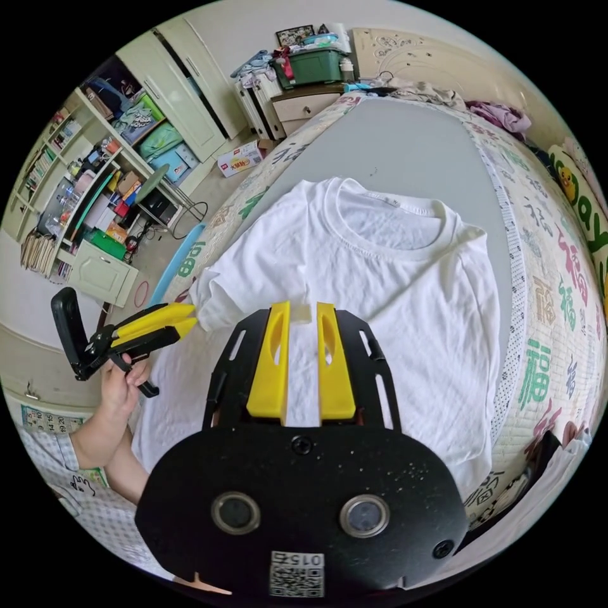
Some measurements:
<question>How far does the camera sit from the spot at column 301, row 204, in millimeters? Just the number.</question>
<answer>278</answer>
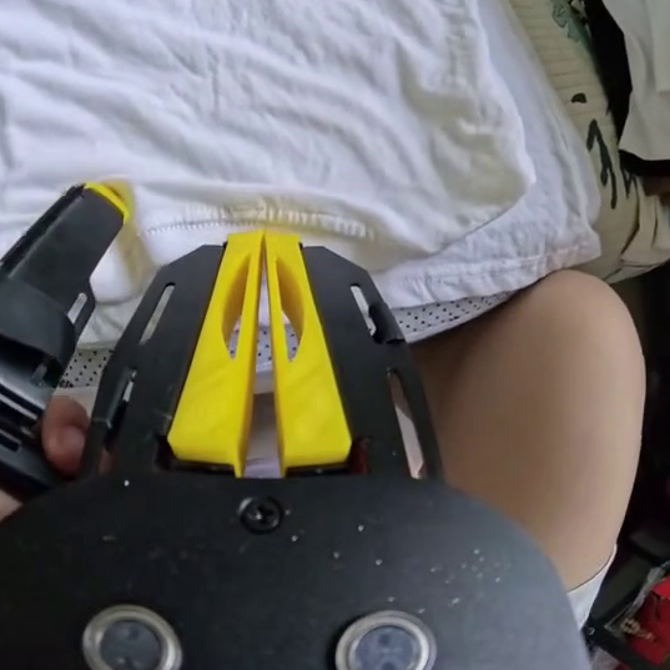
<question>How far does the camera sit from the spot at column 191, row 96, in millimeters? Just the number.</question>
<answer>166</answer>
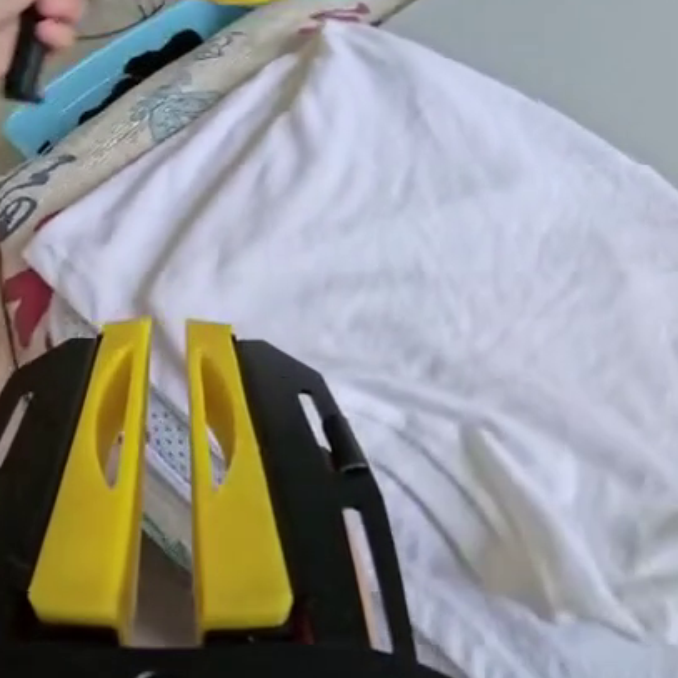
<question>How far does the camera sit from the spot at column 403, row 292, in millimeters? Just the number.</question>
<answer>282</answer>
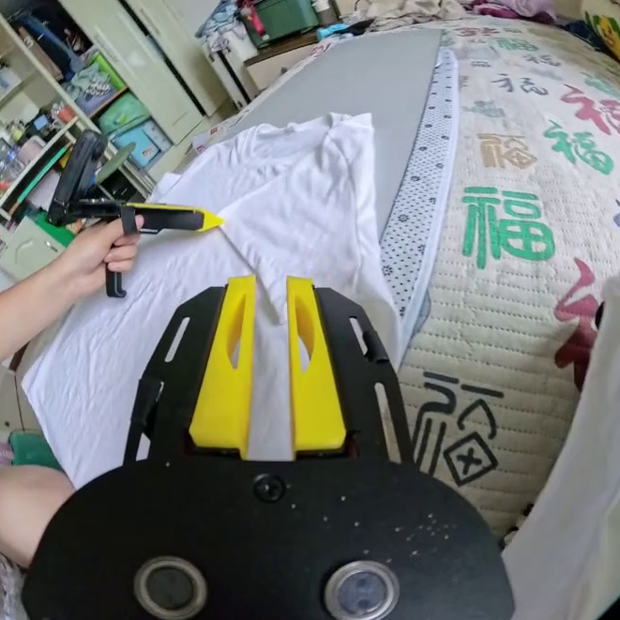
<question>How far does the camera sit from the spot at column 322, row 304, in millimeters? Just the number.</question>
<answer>100</answer>
